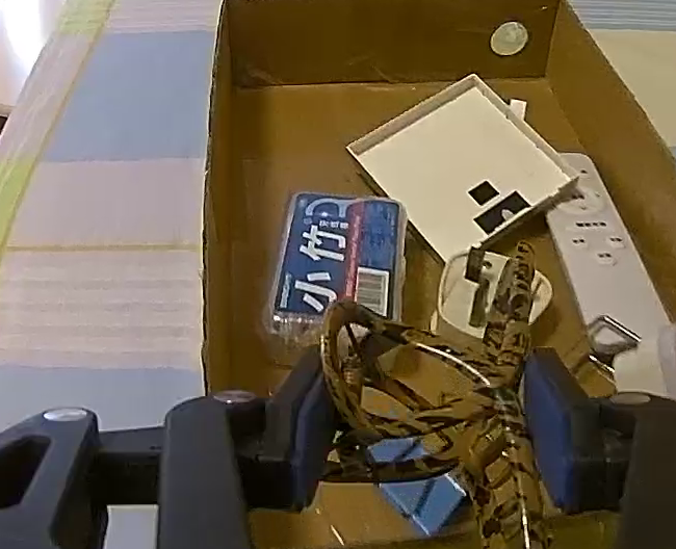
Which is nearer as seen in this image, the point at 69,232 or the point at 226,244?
the point at 226,244

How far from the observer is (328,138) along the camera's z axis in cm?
44.5

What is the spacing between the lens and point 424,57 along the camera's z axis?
473 mm

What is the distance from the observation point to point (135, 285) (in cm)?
36.9

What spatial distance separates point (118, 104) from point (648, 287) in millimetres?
333

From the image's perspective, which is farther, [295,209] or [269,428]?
[295,209]

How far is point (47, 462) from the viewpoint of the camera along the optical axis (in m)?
0.087

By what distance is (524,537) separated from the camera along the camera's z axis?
0.432 feet

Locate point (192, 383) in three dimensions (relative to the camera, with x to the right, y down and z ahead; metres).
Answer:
(-0.063, 0.047, 0.331)

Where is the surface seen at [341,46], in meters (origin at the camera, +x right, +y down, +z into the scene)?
(0.001, -0.139, 0.463)

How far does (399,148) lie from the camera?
0.409 m

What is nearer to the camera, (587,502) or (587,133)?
(587,502)

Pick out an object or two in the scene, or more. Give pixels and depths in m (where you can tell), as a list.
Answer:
- white flat box (468,171): 0.397 m
- blue-labelled clear case (333,259)
- open cardboard box (219,181)
- plug (489,285)
- brown snake-print lanyard (458,368)
- white power strip (598,233): 0.369 m

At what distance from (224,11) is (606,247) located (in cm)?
24.8

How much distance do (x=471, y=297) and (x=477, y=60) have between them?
20.6 cm

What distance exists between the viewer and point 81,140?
17.66 inches

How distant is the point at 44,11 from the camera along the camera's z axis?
1262 millimetres

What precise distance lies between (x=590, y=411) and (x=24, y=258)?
34.0 cm
